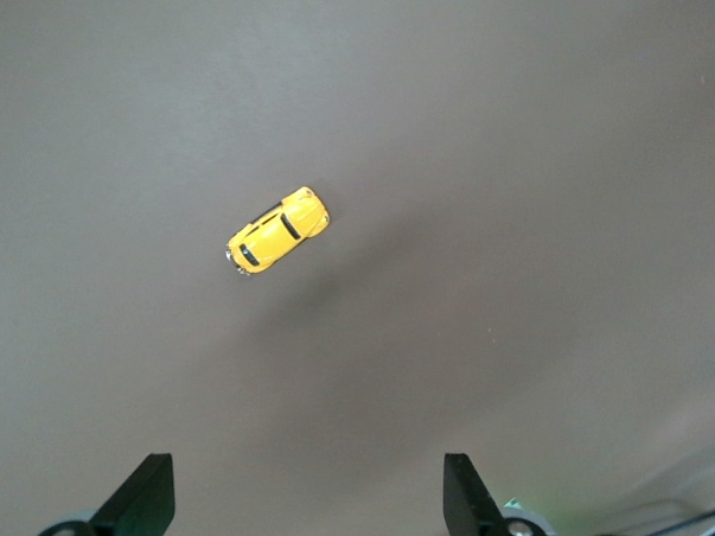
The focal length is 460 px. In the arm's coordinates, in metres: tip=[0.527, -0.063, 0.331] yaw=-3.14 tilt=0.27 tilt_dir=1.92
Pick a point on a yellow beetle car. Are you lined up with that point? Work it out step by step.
Yellow beetle car: at (278, 230)
Where the gripper would land: (299, 244)
Gap right in the image ≈ -0.020 m
Gap up in the image ≈ 0.020 m
Image right, in the arm's axes = (cos(yaw), sin(yaw)) = (cos(-3.14), sin(-3.14)) = (-1.000, -0.002)
Image up, in the arm's axes = (-sin(yaw), cos(yaw)) = (0.002, -1.000)
Move = gap right × image right + gap up × image up = -0.020 × (-1.000, -0.002) + 0.020 × (0.002, -1.000) = (0.020, -0.020) m
New position = tip + move = (0.527, -0.063) + (0.020, -0.020) = (0.547, -0.083) m
Length of the move = √(0.020² + (-0.020)²) = 0.028 m
Lined up (within 0.02 m)? 0.028 ≥ 0.02, so no
